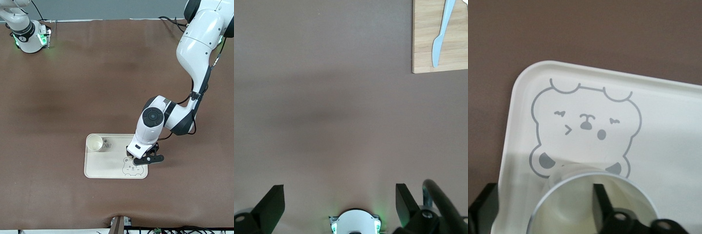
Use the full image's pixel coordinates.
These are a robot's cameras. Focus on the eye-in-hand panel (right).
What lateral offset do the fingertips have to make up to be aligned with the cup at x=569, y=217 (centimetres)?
right by 1.9 cm

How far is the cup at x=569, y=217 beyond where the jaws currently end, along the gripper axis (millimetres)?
25 mm

